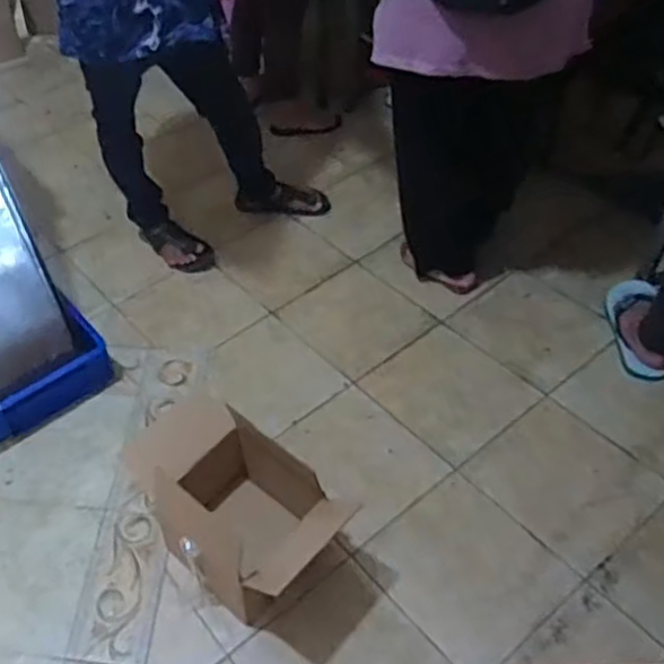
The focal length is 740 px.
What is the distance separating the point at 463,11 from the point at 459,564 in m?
1.027

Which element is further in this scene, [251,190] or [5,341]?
[251,190]

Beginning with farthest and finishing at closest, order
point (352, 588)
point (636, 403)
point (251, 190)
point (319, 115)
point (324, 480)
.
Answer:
point (319, 115) → point (251, 190) → point (636, 403) → point (324, 480) → point (352, 588)

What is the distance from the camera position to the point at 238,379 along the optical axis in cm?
175.9

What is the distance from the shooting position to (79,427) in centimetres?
164.4

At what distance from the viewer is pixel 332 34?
231.7 cm

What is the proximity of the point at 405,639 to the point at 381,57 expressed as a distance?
3.582 feet

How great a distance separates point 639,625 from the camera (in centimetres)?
146.0

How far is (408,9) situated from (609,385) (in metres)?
0.967

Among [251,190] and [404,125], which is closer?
[404,125]

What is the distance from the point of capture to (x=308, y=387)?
1735 millimetres

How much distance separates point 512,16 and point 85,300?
4.007 feet

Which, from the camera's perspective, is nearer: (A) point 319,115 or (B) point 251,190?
(B) point 251,190

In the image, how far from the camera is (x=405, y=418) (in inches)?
66.75

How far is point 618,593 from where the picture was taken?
1491 millimetres

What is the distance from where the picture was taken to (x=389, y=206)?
207.8 cm

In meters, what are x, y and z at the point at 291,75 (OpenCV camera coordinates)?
(-0.137, -0.829, 2.344)

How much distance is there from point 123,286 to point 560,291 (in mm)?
1147

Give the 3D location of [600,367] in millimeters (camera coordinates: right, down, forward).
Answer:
(599, 76, 1854)

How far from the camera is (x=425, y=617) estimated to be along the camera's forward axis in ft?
4.707

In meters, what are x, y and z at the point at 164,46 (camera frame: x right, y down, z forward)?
(-0.364, -0.617, 1.525)

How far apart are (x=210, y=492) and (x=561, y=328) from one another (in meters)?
1.010

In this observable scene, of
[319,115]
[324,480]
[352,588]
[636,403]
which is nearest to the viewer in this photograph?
[352,588]
